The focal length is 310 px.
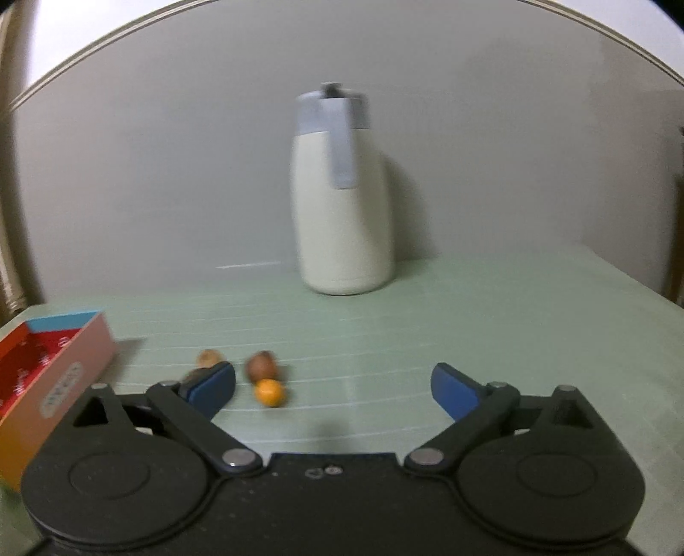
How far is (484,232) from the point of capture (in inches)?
20.34

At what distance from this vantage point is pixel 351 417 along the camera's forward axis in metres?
0.218

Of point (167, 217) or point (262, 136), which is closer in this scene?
point (262, 136)

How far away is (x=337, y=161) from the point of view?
1.022 ft

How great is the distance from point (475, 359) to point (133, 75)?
70.3cm

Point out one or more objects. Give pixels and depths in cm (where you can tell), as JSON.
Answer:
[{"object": "small orange fruit", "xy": [269, 392], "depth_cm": 22.8}, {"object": "jug", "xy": [342, 205], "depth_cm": 36.8}, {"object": "box", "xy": [51, 377]}, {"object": "brown fruit", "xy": [262, 366], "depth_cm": 24.3}]

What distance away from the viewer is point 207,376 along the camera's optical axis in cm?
10.8

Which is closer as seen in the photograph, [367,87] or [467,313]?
[467,313]

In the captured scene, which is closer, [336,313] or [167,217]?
[336,313]

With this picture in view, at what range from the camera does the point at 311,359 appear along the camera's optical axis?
29.4 cm

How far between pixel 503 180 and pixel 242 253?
18.87 inches

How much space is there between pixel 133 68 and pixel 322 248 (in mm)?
519

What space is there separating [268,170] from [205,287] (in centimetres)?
22.1

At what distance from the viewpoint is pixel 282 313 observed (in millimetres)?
389

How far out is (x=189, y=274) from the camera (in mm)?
548

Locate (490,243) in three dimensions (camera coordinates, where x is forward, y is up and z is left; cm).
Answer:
(52.3, 8.4, -28.4)

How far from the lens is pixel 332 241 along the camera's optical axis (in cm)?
38.7

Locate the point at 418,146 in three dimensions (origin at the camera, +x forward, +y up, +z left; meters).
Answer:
(0.467, 0.233, -0.138)
